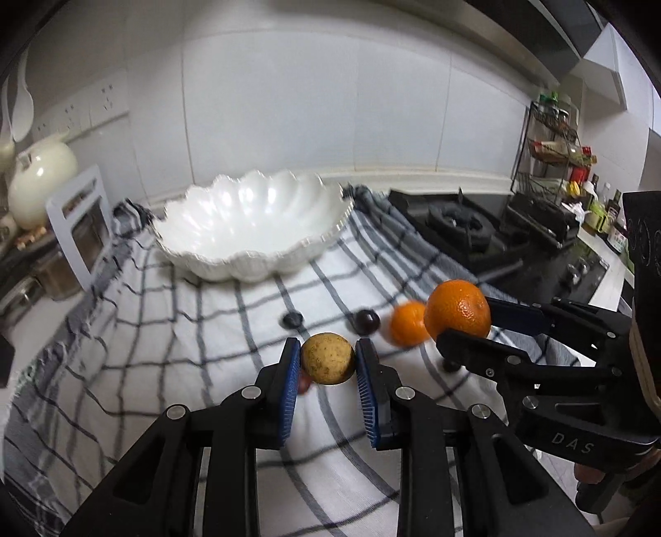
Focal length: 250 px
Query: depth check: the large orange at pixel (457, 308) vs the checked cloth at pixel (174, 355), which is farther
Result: The checked cloth
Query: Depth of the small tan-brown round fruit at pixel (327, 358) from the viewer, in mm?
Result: 111mm
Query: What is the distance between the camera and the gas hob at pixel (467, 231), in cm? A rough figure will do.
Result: 30cm
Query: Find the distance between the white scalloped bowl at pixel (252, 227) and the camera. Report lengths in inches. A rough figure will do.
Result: 16in
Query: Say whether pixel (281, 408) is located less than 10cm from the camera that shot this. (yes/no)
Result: Yes
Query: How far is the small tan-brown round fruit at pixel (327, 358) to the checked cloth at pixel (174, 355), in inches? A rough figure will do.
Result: 8in
